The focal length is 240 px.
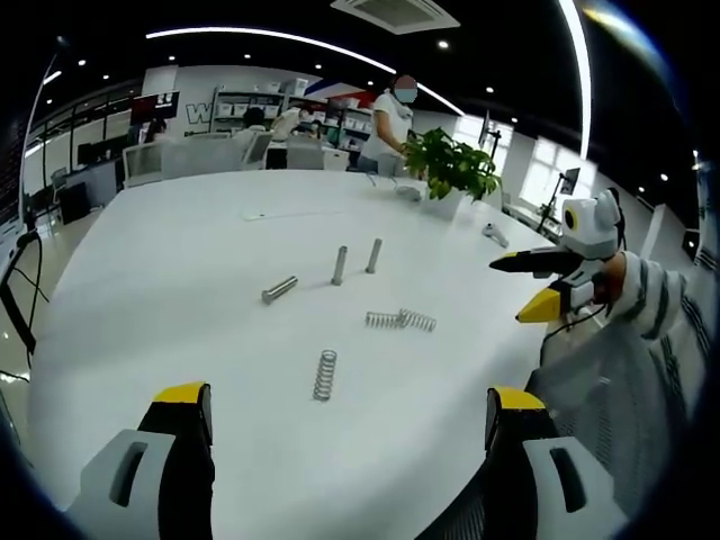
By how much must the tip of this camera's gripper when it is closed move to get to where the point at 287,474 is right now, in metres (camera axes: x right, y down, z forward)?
(-0.055, 0.089, 0.015)

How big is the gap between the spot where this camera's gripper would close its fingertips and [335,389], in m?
0.104

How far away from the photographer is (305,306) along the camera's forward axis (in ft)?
0.970

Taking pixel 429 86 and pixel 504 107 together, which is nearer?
pixel 504 107

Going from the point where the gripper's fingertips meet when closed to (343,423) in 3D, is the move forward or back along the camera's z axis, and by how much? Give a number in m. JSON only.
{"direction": "forward", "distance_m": 0.064}

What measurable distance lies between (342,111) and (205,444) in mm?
5015

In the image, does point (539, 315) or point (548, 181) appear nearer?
point (539, 315)

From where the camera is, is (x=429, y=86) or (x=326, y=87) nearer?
(x=429, y=86)

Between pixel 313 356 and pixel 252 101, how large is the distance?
6.357 m

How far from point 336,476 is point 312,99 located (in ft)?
21.567

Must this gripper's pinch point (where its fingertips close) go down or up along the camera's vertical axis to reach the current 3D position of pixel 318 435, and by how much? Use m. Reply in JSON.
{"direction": "down", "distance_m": 0.070}

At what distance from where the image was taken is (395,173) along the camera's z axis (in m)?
1.566

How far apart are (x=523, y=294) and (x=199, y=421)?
61.0 cm

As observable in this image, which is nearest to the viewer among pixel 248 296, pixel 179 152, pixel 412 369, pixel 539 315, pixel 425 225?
pixel 539 315

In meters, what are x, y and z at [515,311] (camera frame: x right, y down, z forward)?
(0.321, 0.062, 0.394)

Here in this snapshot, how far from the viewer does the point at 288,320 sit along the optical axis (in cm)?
27.0

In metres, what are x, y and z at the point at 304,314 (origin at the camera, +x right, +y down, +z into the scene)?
(-0.062, 0.042, 0.284)

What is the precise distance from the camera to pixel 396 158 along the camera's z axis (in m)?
1.496

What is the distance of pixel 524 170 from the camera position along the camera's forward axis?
13.693 feet

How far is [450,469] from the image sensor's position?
148mm

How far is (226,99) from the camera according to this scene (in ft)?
12.383

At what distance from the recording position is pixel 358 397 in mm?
205

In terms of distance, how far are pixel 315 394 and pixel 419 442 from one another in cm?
10.6

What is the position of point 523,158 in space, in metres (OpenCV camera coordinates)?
(4.077, -2.946, 4.111)

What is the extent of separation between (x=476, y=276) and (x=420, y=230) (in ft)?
0.760

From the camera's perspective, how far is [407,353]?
10.34 inches

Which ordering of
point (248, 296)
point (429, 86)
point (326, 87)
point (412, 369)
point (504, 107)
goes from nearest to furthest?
point (412, 369)
point (248, 296)
point (504, 107)
point (429, 86)
point (326, 87)
